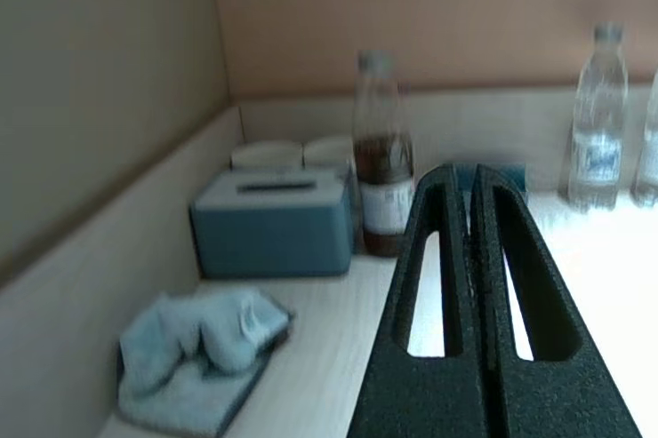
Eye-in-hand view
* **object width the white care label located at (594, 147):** 5.6 cm
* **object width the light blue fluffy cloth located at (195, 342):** 11.5 cm
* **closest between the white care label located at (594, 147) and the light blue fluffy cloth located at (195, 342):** the light blue fluffy cloth
